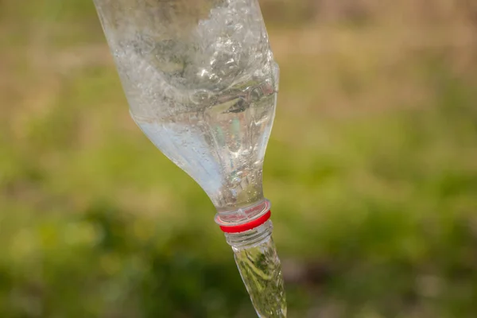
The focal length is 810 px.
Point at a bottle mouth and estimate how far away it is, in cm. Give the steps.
Location: (244, 218)
Edges: (219, 225), (270, 210)
Apparent size = √((270 - 219)² + (225 - 210)²) = 53 px
Physical size ≈ 3.1 cm
Distance = focal length · physical size / apparent size = 810 · 3.1 / 53 = 47.4 cm
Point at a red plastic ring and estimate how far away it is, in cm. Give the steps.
Location: (247, 224)
Edges: (223, 231), (271, 215)
Apparent size = √((271 - 223)² + (231 - 215)²) = 51 px
Physical size ≈ 2.9 cm
Distance = focal length · physical size / apparent size = 810 · 2.9 / 51 = 46.1 cm
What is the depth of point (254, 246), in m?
0.470
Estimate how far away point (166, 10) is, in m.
0.470
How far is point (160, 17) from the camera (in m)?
0.469
